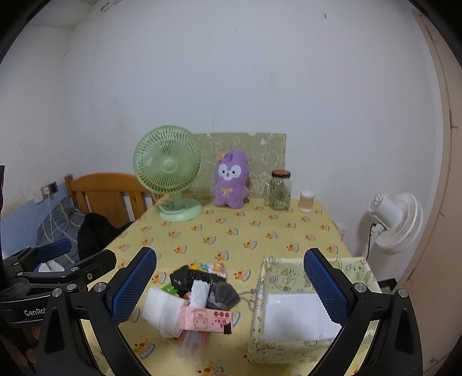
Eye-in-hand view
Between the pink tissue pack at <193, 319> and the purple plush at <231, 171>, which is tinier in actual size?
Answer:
the pink tissue pack
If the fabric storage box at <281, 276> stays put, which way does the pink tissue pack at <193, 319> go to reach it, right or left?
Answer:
right
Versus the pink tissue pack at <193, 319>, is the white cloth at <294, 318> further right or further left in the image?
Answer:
right
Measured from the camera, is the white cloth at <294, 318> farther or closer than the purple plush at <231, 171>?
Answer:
closer
